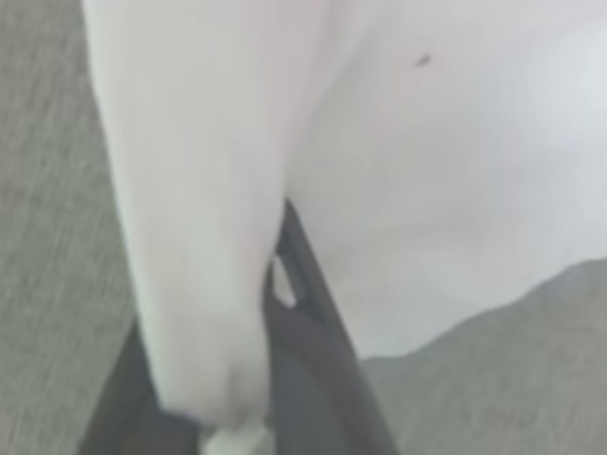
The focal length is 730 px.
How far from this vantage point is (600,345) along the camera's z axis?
0.140m

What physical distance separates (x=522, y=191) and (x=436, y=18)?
0.034 m

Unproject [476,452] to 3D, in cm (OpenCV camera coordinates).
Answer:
(3.3, 4.3, 14.5)

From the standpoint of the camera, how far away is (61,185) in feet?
0.442

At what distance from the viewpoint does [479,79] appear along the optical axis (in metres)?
0.124

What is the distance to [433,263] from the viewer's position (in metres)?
0.133

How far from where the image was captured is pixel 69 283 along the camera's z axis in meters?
0.139

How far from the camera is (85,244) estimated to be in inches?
5.40

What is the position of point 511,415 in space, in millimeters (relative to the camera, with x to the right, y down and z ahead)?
(39, 35, 143)

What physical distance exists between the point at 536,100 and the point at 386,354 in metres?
0.054

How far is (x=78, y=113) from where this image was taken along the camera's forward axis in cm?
13.1

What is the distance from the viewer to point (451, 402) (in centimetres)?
14.3

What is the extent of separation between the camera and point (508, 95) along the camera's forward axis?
4.89 inches

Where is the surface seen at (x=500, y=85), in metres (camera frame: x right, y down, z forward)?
(0.033, -0.024, 0.124)
